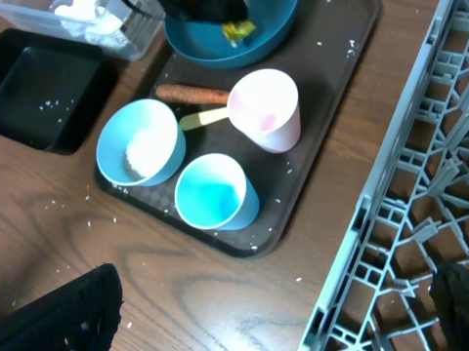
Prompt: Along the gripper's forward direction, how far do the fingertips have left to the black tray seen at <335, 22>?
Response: Estimated 420 mm.

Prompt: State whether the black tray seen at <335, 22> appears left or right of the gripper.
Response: The black tray seen at <335, 22>? right.

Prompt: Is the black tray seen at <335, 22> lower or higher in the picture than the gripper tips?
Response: In the picture, the black tray seen at <335, 22> appears higher than the gripper tips.

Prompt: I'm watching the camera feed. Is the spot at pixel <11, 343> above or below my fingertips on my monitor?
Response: In the image, the spot at pixel <11, 343> is below the fingertips.

